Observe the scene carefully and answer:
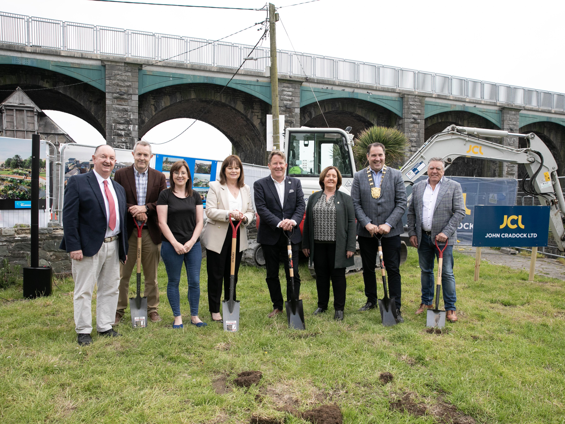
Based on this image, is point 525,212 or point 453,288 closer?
point 453,288

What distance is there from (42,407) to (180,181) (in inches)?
88.4

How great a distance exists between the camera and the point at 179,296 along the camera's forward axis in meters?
4.91

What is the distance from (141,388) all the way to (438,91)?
19792 millimetres

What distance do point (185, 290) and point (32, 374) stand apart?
2932 millimetres

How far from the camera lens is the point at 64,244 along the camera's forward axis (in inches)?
139

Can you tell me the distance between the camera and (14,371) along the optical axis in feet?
9.93

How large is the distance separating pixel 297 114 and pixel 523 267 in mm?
10427

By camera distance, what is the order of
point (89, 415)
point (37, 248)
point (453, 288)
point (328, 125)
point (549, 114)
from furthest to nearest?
point (549, 114)
point (328, 125)
point (37, 248)
point (453, 288)
point (89, 415)

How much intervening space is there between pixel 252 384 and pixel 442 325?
90.7 inches

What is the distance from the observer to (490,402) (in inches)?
102

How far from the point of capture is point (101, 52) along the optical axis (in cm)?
1367

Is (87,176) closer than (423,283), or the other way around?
(87,176)

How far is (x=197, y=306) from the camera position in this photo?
4161 mm

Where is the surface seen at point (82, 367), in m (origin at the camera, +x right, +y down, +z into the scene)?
(-1.62, 1.26, 3.12)

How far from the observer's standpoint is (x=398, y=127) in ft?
59.7

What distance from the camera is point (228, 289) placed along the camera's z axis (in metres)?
4.33

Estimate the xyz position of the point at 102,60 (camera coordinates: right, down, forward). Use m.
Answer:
(-6.37, -5.34, 13.62)

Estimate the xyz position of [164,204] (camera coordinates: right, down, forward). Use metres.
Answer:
(-1.23, -0.08, 4.00)

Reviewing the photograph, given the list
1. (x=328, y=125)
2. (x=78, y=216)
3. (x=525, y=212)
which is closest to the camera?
(x=78, y=216)

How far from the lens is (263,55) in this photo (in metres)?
15.8

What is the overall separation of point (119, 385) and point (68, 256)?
4.47 meters

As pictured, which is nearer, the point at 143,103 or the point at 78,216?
the point at 78,216
